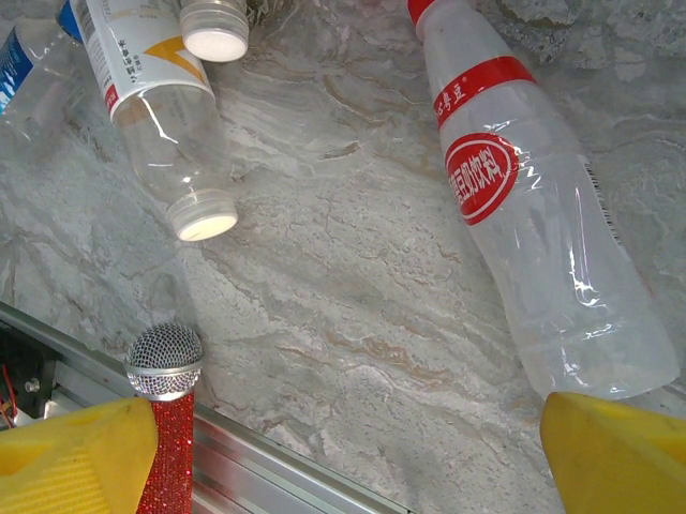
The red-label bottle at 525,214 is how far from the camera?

16.3 cm.

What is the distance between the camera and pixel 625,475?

6.7 cm.

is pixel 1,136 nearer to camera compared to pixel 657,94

No.

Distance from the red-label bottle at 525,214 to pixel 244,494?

26.7 cm.

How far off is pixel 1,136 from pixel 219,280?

24.3 cm.

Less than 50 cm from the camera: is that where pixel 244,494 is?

Yes.

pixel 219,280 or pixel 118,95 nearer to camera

Pixel 118,95.

